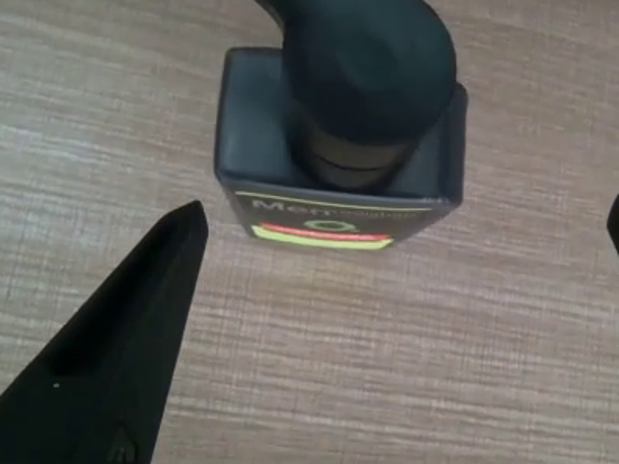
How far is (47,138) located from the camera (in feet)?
0.736

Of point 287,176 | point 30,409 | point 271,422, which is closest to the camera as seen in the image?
point 30,409

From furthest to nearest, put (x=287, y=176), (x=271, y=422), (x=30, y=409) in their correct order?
(x=271, y=422) > (x=287, y=176) > (x=30, y=409)

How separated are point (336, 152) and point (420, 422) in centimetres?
16.0

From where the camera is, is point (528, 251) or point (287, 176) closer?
point (287, 176)

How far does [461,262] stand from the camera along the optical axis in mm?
229

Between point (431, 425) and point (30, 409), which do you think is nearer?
point (30, 409)

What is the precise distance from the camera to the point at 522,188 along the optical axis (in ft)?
0.772

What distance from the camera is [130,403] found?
83 millimetres

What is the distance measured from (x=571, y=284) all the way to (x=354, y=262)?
0.341 ft

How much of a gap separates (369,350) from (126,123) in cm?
14.2

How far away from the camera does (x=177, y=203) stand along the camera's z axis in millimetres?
226

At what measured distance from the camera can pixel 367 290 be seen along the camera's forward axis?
0.224 m

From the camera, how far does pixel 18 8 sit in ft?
0.749

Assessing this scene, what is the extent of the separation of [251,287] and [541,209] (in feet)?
0.460

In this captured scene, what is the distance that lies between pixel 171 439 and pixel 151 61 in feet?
0.521

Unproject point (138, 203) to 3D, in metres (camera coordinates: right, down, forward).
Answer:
(-0.071, -0.012, 0.224)

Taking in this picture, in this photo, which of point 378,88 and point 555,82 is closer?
point 378,88

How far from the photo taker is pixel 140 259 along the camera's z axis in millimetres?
102

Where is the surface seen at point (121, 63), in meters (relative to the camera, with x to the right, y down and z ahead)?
(-0.079, -0.072, 0.229)

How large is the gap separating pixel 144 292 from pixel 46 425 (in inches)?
1.13

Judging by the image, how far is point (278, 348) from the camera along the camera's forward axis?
0.716 feet

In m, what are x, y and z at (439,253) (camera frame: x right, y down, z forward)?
(0.060, 0.010, 0.229)
